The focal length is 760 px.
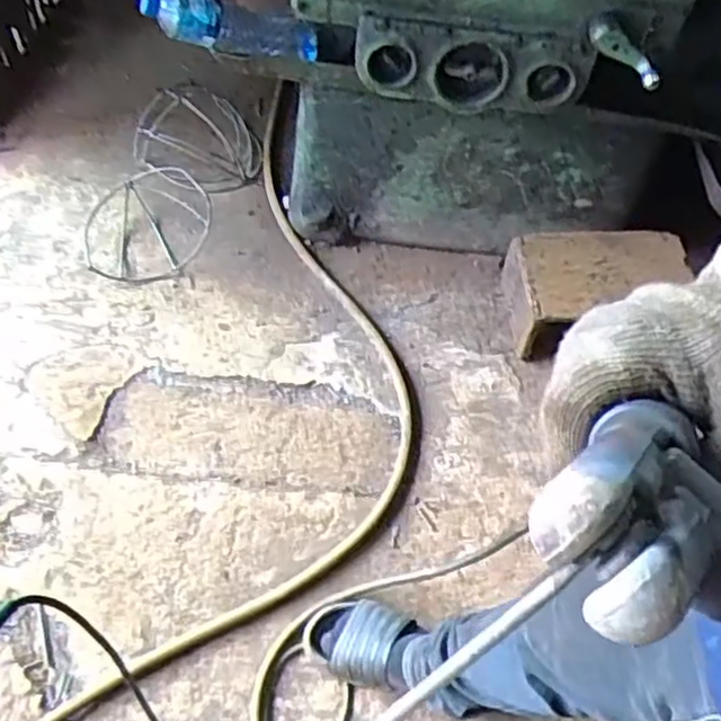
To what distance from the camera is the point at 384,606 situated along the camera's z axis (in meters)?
1.083

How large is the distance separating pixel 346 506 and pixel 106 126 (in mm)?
993

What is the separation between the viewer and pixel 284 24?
1.168 m

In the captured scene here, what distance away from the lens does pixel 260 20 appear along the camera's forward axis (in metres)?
1.151

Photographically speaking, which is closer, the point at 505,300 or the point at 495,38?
the point at 495,38

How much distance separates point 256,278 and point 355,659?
71.0cm

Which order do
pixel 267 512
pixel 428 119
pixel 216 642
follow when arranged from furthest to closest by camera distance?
pixel 428 119 → pixel 267 512 → pixel 216 642

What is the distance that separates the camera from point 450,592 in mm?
1132

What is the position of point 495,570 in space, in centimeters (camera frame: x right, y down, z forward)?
(20.3, 31.7, 114.9)

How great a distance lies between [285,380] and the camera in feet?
4.327

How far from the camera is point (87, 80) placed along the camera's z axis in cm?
172.7

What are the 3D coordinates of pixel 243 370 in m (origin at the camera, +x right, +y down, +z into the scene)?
(-0.202, 0.017, 1.315)

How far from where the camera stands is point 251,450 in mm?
1247

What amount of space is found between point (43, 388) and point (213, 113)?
0.676m

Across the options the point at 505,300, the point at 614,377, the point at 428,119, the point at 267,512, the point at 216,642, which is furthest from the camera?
the point at 505,300

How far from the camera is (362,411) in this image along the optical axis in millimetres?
1302

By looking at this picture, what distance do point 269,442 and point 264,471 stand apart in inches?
2.03

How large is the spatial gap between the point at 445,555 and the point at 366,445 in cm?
22.4

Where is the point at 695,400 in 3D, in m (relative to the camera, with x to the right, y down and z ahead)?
(0.126, 0.015, 0.287)

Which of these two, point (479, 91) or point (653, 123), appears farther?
point (653, 123)

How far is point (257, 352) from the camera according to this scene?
1340 mm

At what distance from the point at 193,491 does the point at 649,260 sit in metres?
0.886

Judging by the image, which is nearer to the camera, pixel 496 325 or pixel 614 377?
pixel 614 377
